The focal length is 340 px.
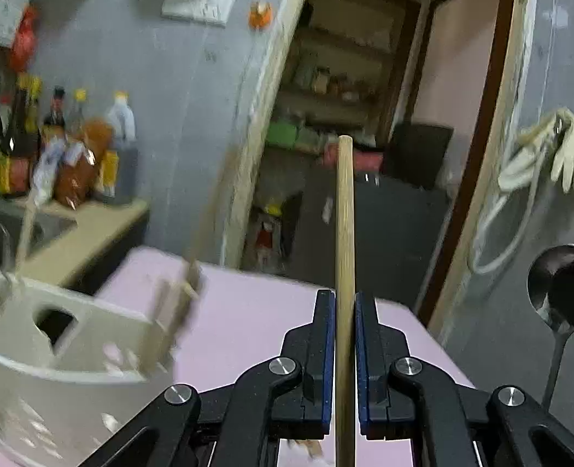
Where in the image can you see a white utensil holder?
(44, 354)

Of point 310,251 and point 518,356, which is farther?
point 310,251

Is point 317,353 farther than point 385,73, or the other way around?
point 385,73

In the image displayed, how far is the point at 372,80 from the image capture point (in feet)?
6.64

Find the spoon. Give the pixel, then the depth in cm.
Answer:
(561, 277), 12.5 cm

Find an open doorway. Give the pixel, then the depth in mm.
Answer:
(383,118), 1995 mm

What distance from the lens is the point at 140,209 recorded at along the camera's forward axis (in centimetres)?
73.9

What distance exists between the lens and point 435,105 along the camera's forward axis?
1.56m

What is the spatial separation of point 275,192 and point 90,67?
5.087ft

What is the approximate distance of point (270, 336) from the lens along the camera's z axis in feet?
1.32

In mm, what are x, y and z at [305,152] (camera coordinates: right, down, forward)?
(111, -499, 2039)

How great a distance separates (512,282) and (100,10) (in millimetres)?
1426

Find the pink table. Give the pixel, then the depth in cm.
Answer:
(251, 315), 43.5 cm

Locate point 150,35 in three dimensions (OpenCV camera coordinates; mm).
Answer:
(-359, -470, 675)

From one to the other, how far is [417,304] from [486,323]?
473 mm

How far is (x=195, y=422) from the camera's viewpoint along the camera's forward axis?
0.229 ft

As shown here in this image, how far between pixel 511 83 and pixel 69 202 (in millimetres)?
1251

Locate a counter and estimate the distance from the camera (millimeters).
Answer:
(87, 228), 562 millimeters

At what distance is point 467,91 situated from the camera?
49.96 inches

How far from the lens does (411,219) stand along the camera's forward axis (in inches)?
51.86

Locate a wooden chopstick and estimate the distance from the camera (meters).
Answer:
(344, 228), 0.135 meters

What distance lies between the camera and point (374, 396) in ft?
0.25

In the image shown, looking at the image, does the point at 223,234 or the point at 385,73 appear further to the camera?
the point at 385,73
